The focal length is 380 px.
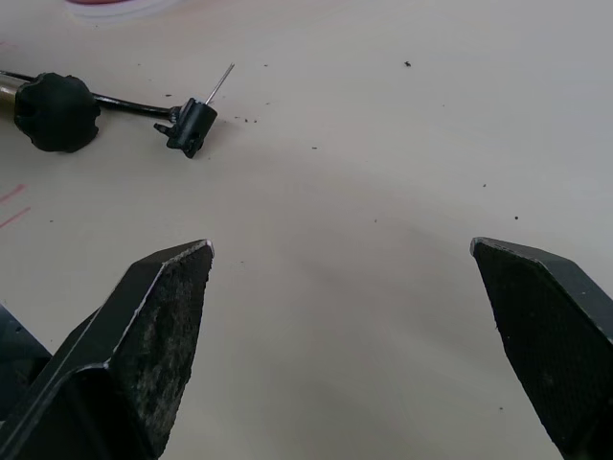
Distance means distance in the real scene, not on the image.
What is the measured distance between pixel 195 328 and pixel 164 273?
0.02m

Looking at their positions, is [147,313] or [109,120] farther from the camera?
[109,120]

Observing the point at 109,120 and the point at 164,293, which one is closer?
the point at 164,293

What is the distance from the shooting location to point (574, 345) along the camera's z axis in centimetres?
6.3

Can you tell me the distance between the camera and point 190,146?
0.698ft

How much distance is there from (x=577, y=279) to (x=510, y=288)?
1.5cm

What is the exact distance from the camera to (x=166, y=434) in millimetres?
68

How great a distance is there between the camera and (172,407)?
7.1 centimetres

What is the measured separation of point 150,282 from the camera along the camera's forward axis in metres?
0.07

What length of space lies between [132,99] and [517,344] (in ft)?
0.91

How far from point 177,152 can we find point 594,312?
21.7 cm

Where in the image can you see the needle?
(221,81)

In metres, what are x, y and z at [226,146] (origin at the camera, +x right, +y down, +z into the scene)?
(-0.047, -0.050, 0.226)

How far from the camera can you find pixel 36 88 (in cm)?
21.4

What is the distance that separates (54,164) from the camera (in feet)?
0.78

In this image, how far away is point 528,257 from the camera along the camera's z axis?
78 mm

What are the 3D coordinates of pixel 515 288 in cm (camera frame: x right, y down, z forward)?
(4.5, 1.3, 8.1)

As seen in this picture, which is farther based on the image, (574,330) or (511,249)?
(511,249)
